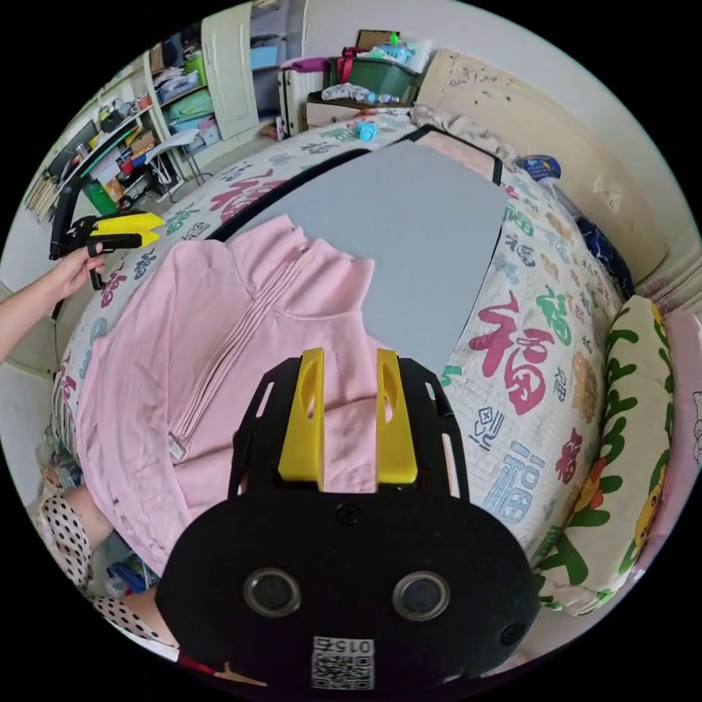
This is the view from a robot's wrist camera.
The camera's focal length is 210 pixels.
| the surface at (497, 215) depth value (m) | 0.548 |
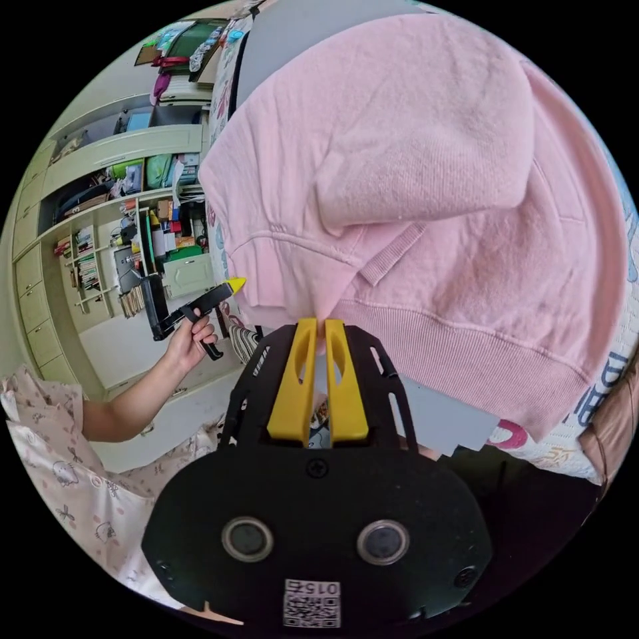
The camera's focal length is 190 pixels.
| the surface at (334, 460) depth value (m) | 0.047 |
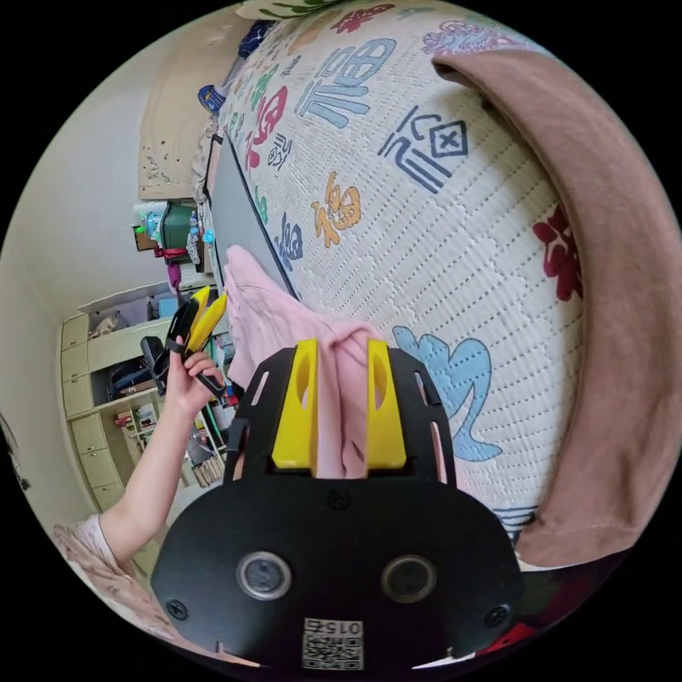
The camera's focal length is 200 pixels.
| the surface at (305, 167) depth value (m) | 0.224 |
